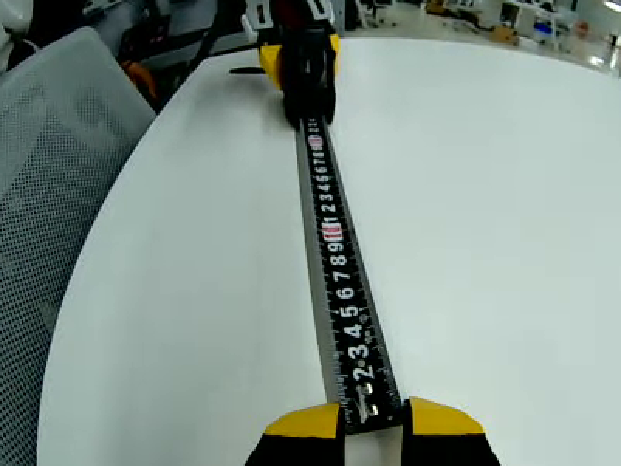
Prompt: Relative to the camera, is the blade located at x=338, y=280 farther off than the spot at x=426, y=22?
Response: nope

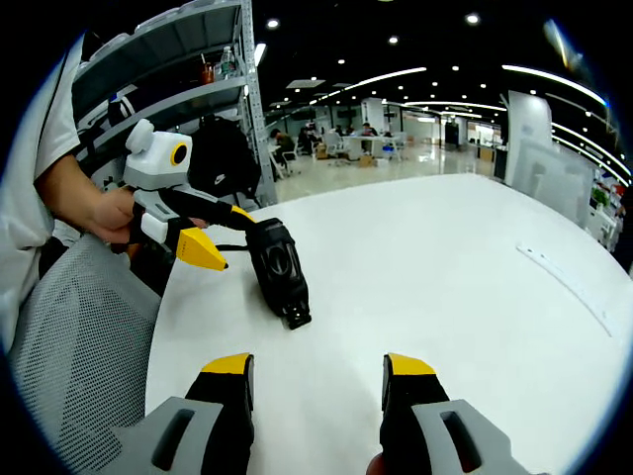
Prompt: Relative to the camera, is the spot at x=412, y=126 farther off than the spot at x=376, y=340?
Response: yep

